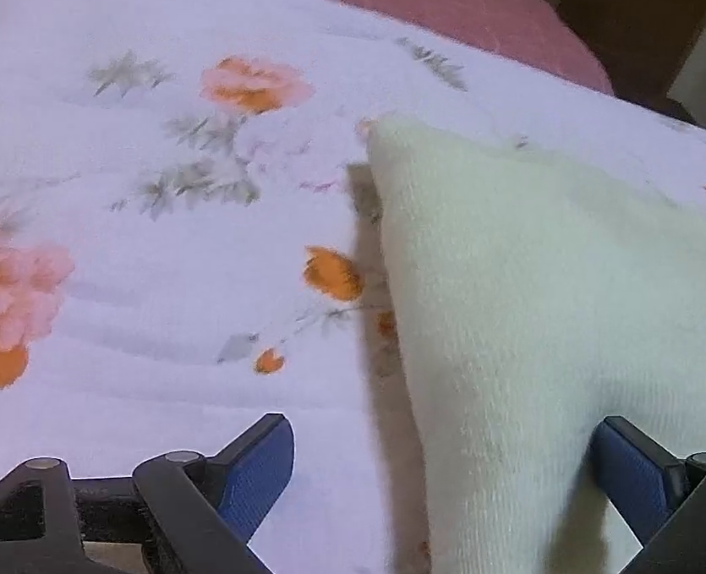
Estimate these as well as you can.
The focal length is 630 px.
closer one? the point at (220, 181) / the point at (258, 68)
point at (220, 181)

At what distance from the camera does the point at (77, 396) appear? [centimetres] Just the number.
14.5

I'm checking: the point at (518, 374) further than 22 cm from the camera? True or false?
false

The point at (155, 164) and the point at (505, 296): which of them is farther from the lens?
point at (155, 164)

